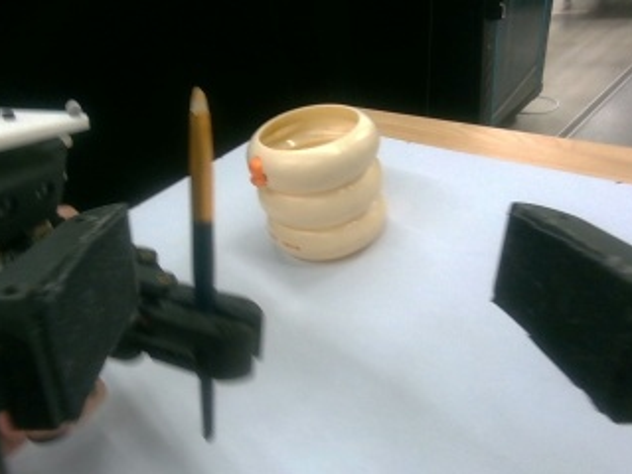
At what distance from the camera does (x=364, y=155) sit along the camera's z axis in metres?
0.307

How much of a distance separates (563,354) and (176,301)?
12.4 cm

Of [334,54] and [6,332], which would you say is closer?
[6,332]

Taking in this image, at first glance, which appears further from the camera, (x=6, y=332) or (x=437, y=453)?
(x=437, y=453)

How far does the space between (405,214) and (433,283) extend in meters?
0.088

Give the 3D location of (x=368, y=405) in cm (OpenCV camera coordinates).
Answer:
(3.0, 9.6, 24.7)

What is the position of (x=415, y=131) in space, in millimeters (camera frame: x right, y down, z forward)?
(126, -134, 555)

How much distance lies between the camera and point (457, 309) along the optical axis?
292 mm

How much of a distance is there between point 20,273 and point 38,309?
0.035 feet

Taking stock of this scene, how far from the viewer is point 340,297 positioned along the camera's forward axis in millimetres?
318

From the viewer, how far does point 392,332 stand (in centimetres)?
28.5

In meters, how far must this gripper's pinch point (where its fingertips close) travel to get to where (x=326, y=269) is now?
0.233

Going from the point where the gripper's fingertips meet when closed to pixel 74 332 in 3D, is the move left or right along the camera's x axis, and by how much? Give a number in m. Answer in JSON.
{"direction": "left", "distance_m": 0.040}

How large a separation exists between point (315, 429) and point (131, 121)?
0.775m

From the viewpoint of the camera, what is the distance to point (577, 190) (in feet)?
1.209

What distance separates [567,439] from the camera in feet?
0.711

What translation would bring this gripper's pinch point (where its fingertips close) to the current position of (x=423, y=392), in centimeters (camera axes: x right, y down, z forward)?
(6.0, 8.2, 13.6)

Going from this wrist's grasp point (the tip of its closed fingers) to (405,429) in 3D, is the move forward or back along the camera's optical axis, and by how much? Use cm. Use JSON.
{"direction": "forward", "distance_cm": 12.0}

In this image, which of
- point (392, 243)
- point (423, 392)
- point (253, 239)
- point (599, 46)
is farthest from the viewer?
point (599, 46)

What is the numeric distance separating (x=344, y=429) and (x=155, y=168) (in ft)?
2.561

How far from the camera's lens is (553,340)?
3.47 inches

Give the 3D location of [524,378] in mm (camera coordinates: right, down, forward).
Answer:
(115, 78, 246)

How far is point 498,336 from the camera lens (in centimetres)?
26.9

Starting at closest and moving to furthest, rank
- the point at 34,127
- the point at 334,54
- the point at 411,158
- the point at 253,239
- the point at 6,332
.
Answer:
the point at 6,332
the point at 34,127
the point at 253,239
the point at 411,158
the point at 334,54

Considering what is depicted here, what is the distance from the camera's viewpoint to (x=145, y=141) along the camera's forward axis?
86.0 centimetres

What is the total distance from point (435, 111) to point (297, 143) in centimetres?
130.9

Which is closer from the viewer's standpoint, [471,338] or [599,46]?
[471,338]
